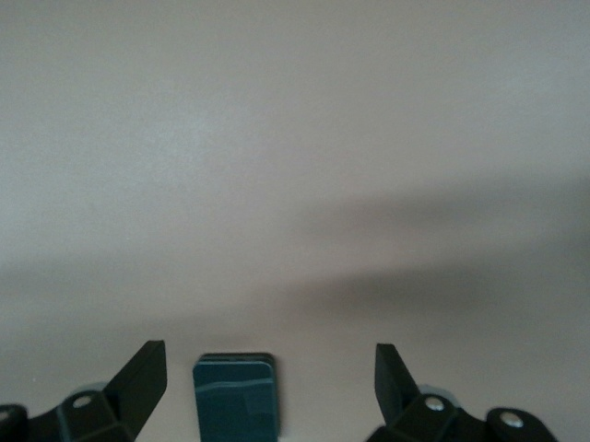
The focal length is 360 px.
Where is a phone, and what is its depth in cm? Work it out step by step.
Pixel: (234, 398)
Opposite edges: (196, 398), (278, 397)
Span in pixels = sqrt((278 - 196)^2 + (398 - 397)^2) = 82 px
Actual span: about 7.4 cm
Depth = focal length * actual span / span in pixels = 360 * 7.4 / 82 = 32.5 cm
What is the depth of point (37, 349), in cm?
33.7
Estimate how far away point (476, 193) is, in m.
0.29
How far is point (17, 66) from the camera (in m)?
0.30
